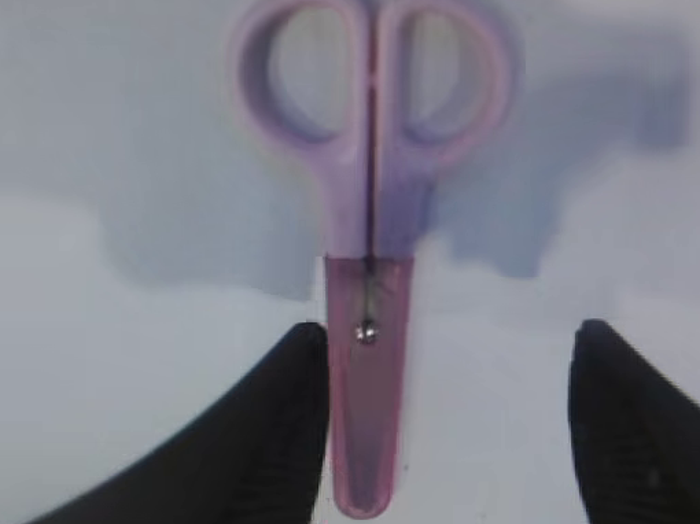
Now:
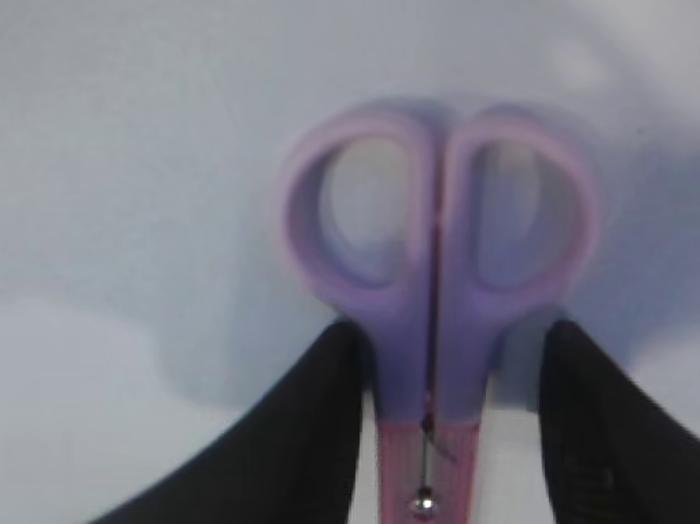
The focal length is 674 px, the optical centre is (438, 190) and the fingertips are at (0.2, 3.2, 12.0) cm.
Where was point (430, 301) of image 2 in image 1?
[368, 152]
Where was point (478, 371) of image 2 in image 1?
[410, 213]
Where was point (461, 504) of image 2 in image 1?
[399, 330]
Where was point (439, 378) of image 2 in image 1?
[377, 221]
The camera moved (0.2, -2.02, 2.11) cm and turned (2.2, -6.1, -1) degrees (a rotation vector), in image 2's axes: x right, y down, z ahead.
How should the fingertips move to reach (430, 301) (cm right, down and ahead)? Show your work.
Same point in image 1: (368, 152)
Lens distortion: small
With the camera's turn undone = (368, 152) rotated by (-2.2, 6.1, 1) degrees = (441, 177)
Shift in y = 177 - 301 = -124 px
Pixels from centre = 177 - 190 = -13 px
Depth = (focal length * move down - pixels from centre * move ahead) / shift = (674 * (-2.02) - (-13) * 2.11) / (-124) = (-1361.48 - (-27.43)) / (-124) = -1334.05 / (-124) = 10.8 cm
Right of the camera = (x - centre x) * depth / focal length = (430 - 438) * 10.8 / 674 = -0.1 cm
Down from the camera = (y - centre y) * depth / focal length = (301 - 190) * 10.8 / 674 = 1.8 cm
Offset = (right, down, depth) - fingertips = (-0.1, 1.8, 10.8) - (0.2, 3.2, 12.0) = (-0.3, -1.4, -1.2) cm
Between the fingers? no
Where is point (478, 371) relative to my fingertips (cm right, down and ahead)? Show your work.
Same point in image 1: (410, 213)
Lens distortion: small
With the camera's turn undone = (410, 213) rotated by (-2.2, 6.1, 1) degrees = (481, 239)
Shift in y = 239 - 371 = -132 px
Pixels from centre = 239 - 190 = 49 px
Depth = (focal length * move down - pixels from centre * move ahead) / shift = (674 * (-2.02) - 49 * 2.11) / (-132) = (-1361.48 - 103.39) / (-132) = -1464.87 / (-132) = 11.1 cm
Right of the camera = (x - centre x) * depth / focal length = (478 - 438) * 11.1 / 674 = 0.7 cm
Down from the camera = (y - centre y) * depth / focal length = (371 - 190) * 11.1 / 674 = 3.0 cm
Offset = (right, down, depth) - fingertips = (0.7, 3.0, 11.1) - (0.2, 3.2, 12.0) = (0.5, -0.2, -0.9) cm
Between the fingers? yes
